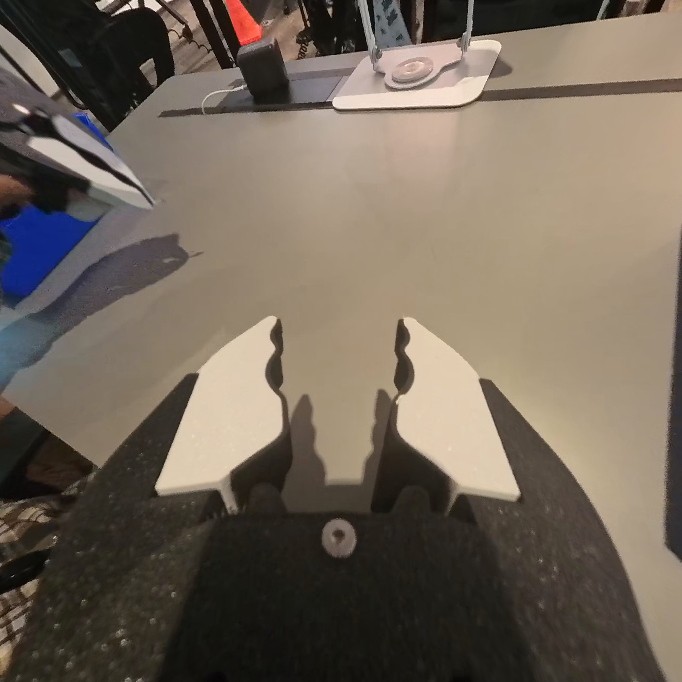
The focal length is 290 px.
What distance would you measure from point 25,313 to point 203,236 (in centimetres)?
28.8

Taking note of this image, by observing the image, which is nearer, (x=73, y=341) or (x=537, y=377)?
(x=537, y=377)

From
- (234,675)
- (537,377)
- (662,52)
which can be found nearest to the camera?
(234,675)

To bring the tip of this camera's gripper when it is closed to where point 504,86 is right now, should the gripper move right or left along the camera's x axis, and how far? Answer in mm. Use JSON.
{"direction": "right", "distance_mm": 218}

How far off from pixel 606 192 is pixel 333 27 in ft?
8.927

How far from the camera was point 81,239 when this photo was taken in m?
0.470

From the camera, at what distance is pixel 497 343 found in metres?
0.235

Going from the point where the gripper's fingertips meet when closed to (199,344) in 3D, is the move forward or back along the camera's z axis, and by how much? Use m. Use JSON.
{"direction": "forward", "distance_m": 0.168}

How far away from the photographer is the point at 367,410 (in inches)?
9.32

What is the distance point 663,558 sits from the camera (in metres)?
0.161

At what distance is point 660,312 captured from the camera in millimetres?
216

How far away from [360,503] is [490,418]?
16.6 cm

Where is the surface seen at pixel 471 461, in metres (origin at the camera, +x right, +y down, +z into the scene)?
(0.030, 0.028, 0.066)

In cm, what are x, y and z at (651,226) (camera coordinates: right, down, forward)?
(26.9, -9.9, 24.7)

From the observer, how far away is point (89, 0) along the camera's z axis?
1.558 meters

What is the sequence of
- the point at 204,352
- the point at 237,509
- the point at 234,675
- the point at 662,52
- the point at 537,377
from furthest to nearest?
the point at 662,52, the point at 204,352, the point at 537,377, the point at 237,509, the point at 234,675

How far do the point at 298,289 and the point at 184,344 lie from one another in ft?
0.461

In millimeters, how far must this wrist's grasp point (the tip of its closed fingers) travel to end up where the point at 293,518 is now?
101

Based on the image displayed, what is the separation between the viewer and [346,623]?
40 mm

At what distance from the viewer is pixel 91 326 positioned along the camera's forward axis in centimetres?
36.8

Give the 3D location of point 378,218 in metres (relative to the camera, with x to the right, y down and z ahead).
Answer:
(0.043, -0.141, 0.331)

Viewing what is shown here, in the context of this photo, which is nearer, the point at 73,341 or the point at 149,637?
the point at 149,637

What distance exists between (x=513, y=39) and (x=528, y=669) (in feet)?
2.194

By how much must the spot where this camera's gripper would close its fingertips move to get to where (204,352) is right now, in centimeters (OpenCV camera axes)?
(-14.6, 2.1, 16.2)

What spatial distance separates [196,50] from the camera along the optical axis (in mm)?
3231

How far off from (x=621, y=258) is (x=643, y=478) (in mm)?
175

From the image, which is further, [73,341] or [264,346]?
[73,341]
